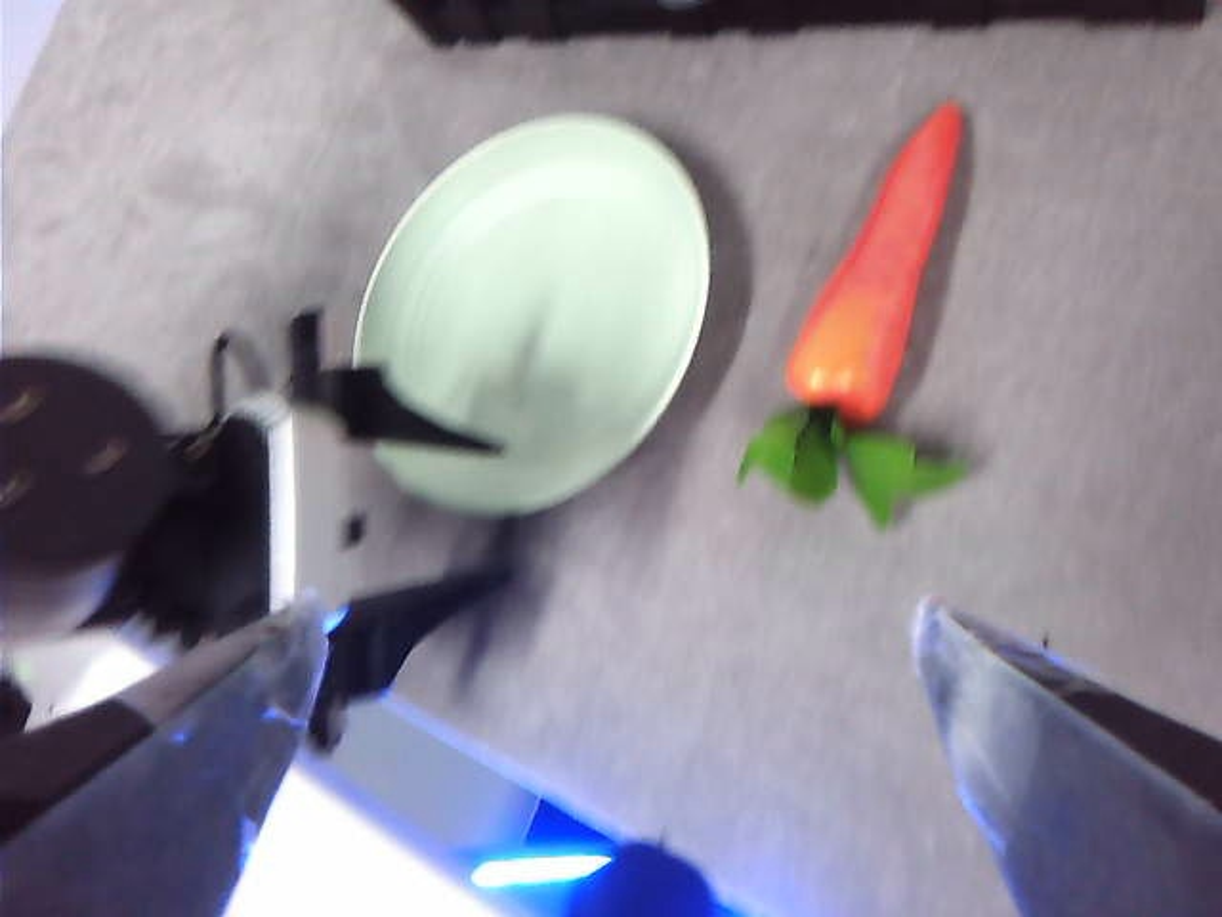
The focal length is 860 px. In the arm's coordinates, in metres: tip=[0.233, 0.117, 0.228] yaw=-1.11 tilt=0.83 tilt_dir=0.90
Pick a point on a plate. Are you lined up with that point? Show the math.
Plate: at (545, 289)
Going straight down, the gripper lands at: (863, 718)
Error right in the image ≈ -0.141 m
Error up in the image ≈ 0.212 m
Image right, in the arm's axes = (cos(yaw), sin(yaw)) = (cos(-1.11), sin(-1.11)) = (0.445, -0.896)
Image up, in the arm's axes = (-sin(yaw), cos(yaw)) = (0.896, 0.445)
Move = error right × image right + error up × image up = -0.141 × (0.445, -0.896) + 0.212 × (0.896, 0.445) = (0.127, 0.221) m
New position = tip + move = (0.233, 0.117) + (0.127, 0.221) = (0.360, 0.338) m
Distance to move = √(0.127² + 0.221²) = 0.255 m
Lined up (within 0.02 m)? 0.255 ≥ 0.02, so no
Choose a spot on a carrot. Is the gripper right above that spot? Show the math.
Carrot: at (869, 289)
Going straight down, the gripper lands at: (863, 718)
Error right in the image ≈ 0.022 m
Error up in the image ≈ 0.157 m
Image right, in the arm's axes = (cos(yaw), sin(yaw)) = (cos(-1.11), sin(-1.11)) = (0.445, -0.896)
Image up, in the arm's axes = (-sin(yaw), cos(yaw)) = (0.896, 0.445)
Move = error right × image right + error up × image up = 0.022 × (0.445, -0.896) + 0.157 × (0.896, 0.445) = (0.150, 0.050) m
New position = tip + move = (0.233, 0.117) + (0.150, 0.050) = (0.383, 0.167) m
Distance to move = √(0.150² + 0.050²) = 0.158 m
Lined up (within 0.02 m)? 0.158 ≥ 0.02, so no
